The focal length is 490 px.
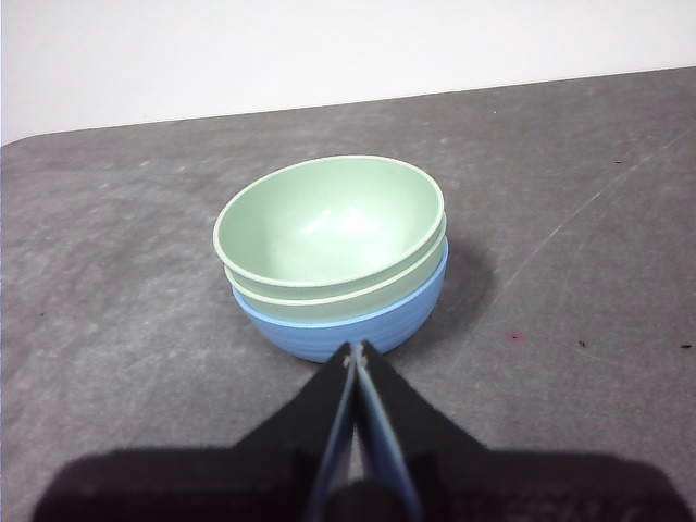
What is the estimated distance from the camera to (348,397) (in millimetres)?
108

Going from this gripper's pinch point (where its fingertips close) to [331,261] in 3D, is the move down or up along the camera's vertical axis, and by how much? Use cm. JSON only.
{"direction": "up", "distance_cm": 2.4}

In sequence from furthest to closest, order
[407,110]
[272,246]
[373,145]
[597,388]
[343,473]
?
[407,110] → [373,145] → [272,246] → [597,388] → [343,473]

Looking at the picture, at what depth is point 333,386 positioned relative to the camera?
102 millimetres

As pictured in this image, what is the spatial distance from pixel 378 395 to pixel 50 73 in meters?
0.988

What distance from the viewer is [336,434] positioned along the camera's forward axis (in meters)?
0.093

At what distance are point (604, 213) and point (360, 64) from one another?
0.464m

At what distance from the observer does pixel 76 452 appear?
281mm

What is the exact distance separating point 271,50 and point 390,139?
278mm

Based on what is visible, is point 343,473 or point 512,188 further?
point 512,188

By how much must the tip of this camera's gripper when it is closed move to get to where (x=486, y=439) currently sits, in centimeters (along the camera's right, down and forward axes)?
(6.5, 6.4, 11.1)

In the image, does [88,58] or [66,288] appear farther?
[88,58]

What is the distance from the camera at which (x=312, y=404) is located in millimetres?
94

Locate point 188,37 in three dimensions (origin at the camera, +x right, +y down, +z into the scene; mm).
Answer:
(-260, -343, 762)

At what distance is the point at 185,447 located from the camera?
27.2 centimetres

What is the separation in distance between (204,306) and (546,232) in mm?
272

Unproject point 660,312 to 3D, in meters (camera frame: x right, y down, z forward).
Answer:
(0.181, 0.032, 0.294)

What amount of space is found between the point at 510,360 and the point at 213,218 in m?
0.342

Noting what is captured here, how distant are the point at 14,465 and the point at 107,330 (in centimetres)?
11.6

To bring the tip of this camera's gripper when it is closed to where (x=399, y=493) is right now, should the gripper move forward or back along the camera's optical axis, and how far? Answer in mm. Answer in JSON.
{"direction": "back", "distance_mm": 55}

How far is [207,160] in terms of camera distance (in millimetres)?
657

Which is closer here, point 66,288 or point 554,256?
point 554,256

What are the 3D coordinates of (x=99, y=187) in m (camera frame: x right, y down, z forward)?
(-0.335, -0.094, 0.643)

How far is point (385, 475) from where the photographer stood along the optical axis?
0.090 m

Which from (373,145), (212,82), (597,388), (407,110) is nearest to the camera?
(597,388)

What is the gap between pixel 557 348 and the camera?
11.21 inches

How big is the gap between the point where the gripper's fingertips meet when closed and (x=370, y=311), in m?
0.121
